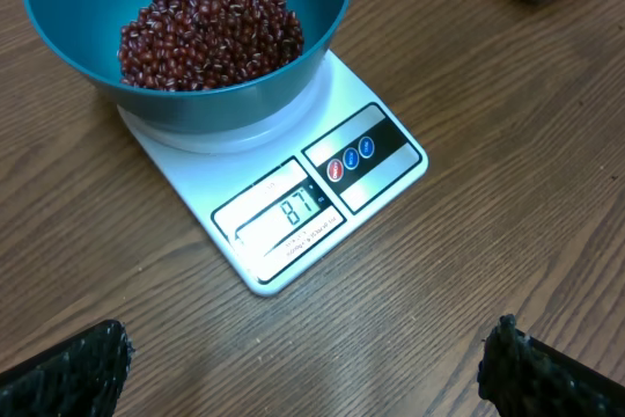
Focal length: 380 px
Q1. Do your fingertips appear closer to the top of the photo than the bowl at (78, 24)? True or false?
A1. False.

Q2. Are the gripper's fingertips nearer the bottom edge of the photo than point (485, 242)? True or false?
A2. True.

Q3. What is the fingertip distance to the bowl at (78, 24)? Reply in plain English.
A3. Distance is 22.4 centimeters.

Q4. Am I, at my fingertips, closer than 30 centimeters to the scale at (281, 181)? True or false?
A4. true

